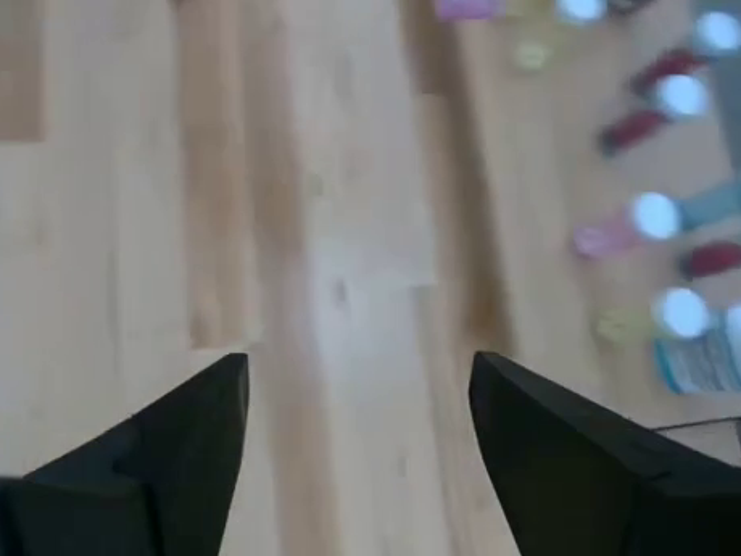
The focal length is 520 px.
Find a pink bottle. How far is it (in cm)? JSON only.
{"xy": [648, 221], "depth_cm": 28.5}
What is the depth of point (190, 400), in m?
0.081
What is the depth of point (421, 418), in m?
0.352
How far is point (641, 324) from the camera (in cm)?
30.1
